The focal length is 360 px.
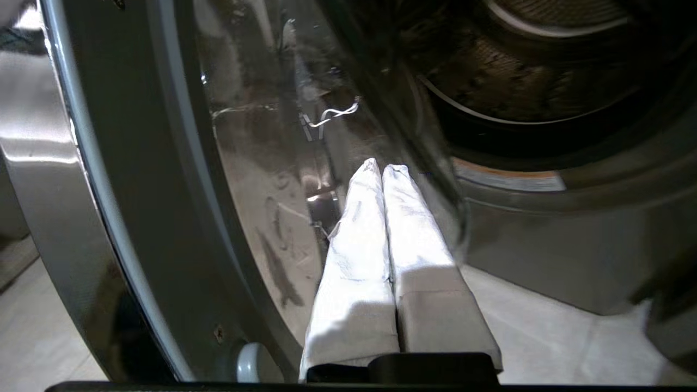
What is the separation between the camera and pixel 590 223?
51.0 cm

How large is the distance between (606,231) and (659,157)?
144 millimetres

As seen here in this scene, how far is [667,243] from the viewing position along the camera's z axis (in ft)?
1.55

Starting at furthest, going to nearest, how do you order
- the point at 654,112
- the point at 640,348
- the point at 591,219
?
the point at 640,348, the point at 591,219, the point at 654,112

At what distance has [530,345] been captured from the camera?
72.4 centimetres

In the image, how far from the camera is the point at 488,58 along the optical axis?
853 millimetres

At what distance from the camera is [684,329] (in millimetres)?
584

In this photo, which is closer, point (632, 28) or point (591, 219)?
point (591, 219)

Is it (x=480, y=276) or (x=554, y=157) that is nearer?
(x=554, y=157)

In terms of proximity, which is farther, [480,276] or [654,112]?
[480,276]

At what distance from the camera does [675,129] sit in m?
0.37

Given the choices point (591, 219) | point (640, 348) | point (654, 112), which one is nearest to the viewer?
point (654, 112)

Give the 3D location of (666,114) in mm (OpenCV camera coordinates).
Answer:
(338, -88, 368)

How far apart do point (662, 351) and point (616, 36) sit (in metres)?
0.65

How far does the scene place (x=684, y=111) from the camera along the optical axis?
14.06 inches

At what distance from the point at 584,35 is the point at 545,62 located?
91mm

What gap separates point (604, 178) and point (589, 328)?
418mm

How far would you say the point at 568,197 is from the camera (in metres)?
0.51

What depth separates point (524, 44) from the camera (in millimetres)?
853

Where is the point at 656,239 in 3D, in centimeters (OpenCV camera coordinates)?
(42.4, 5.8, 47.6)

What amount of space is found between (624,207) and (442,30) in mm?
608

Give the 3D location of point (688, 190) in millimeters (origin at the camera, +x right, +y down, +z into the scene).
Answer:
(386, -7, 394)

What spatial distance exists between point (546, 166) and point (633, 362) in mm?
473
